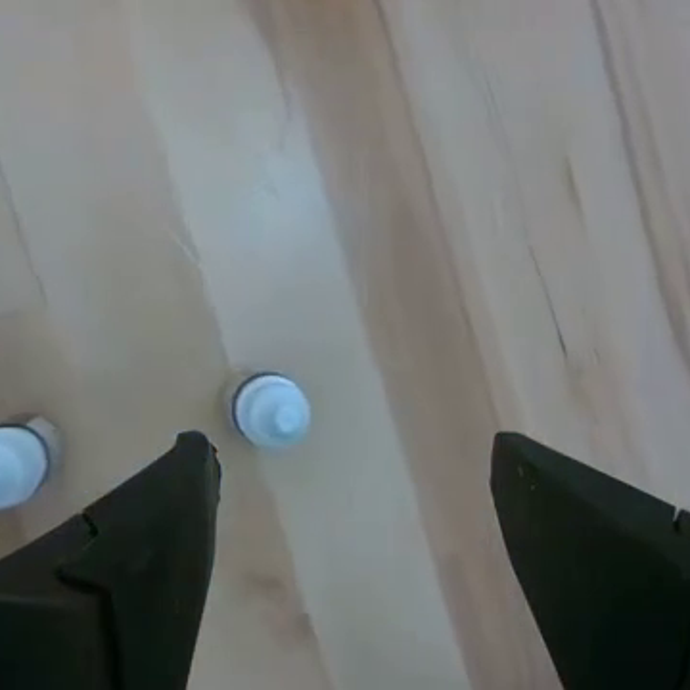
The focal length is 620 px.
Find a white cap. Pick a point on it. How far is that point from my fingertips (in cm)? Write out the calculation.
Where the fingertips would meet: pixel (357, 454), depth: about 10.9 cm
White cap: pixel (271, 411), depth: about 15.1 cm
Ahead = object depth - fingertip depth = 15.1 - 10.9 = 4.2 cm
Right of the fingertips: about -1.7 cm
Down from the fingertips: about -0.3 cm
Total distance = sqrt(ahead^2 + right^2 + down^2) = sqrt(4.2^2 + (-1.7)^2 + (-0.3)^2) = 4.5 cm
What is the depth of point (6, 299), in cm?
17.0
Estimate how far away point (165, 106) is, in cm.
18.0
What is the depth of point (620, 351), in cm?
21.9
